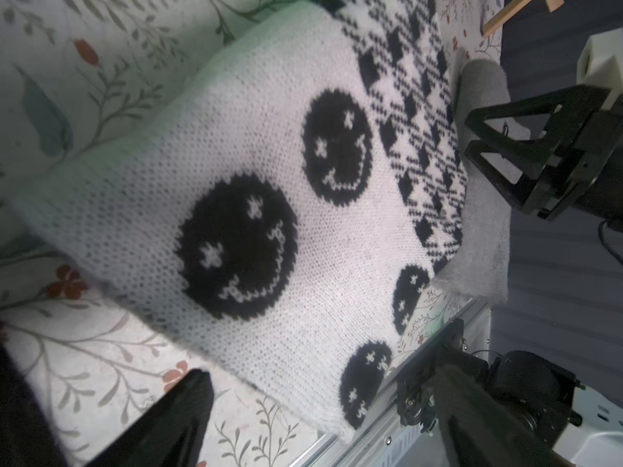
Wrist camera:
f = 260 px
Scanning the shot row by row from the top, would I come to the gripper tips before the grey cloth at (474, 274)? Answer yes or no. No.
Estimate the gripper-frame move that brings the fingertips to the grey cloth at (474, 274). Right by 0.209 m; down by 0.120 m; forward by 0.229 m.
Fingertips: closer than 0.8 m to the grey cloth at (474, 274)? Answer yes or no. Yes.
